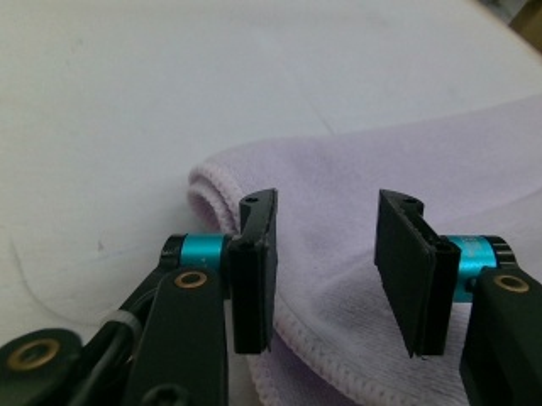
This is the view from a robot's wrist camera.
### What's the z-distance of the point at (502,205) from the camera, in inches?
7.9 in.

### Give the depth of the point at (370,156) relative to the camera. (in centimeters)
18.1 cm.

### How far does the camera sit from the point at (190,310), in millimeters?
63 mm.

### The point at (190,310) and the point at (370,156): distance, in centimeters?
14.0 cm.

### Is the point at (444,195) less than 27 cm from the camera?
Yes.

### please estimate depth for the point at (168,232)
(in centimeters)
13.5 cm.

